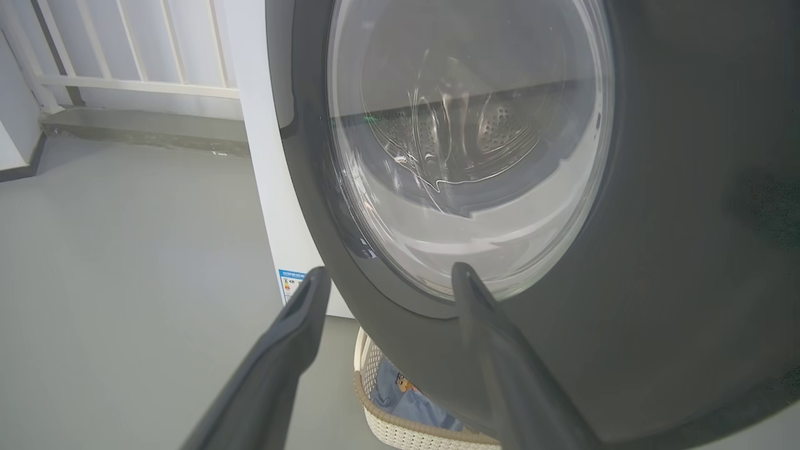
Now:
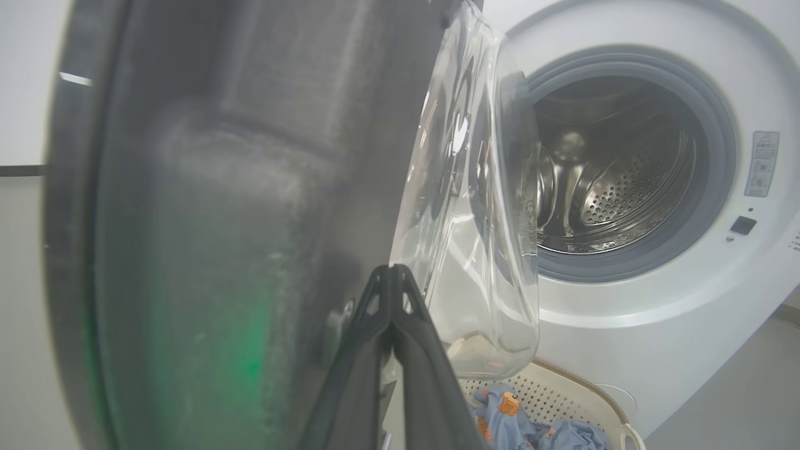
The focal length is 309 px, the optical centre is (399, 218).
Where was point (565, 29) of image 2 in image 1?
out of view
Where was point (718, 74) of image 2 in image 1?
out of view
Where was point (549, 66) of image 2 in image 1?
out of view
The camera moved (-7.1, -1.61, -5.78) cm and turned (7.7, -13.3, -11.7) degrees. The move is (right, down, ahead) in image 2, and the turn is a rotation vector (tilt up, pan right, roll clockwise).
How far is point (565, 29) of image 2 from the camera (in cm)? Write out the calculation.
In image 1: out of view, so can't triangulate
Estimated depth: about 37.2 cm
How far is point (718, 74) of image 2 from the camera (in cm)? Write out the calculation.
In image 1: out of view, so can't triangulate
Estimated depth: about 33.2 cm
